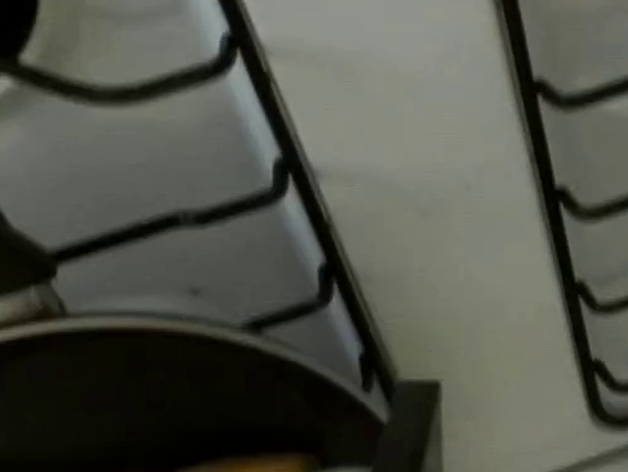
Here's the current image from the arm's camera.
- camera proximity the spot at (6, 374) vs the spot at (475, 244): The spot at (6, 374)
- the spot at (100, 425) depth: 407 millimeters
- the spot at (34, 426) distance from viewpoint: 402 millimeters
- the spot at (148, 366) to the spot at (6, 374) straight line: 49 millimeters
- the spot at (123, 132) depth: 426 millimeters
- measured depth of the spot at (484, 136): 411 millimeters
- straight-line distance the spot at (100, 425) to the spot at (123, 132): 126 millimeters
